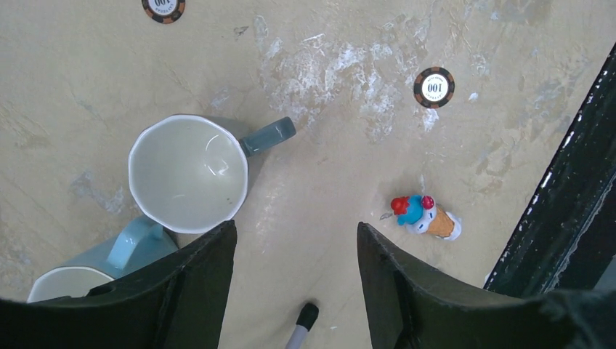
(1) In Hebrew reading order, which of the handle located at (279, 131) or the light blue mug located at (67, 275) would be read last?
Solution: the light blue mug
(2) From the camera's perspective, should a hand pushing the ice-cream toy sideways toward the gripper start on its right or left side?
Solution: right
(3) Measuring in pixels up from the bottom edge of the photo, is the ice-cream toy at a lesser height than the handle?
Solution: yes
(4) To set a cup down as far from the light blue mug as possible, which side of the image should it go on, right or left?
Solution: right
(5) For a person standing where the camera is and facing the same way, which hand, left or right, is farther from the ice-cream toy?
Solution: left
